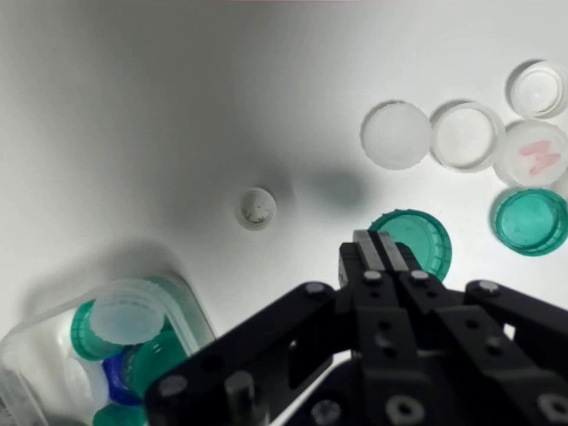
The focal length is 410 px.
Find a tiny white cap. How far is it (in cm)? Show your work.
Pixel: (256, 208)
Edge pixels: (246, 228), (265, 189)
Span in the image = √((265 − 246)² + (228 − 189)²) = 43 px
Physical span ≈ 2.8 cm
Depth = focal length × physical span ÷ span in the image = 410 × 2.8 ÷ 43 = 26.7 cm
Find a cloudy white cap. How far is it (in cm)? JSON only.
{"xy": [128, 315], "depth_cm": 22.6}
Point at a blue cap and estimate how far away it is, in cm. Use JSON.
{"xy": [116, 380], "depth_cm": 26.3}
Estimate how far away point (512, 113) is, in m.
0.239
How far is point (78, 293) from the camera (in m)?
0.278
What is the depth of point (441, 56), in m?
0.237
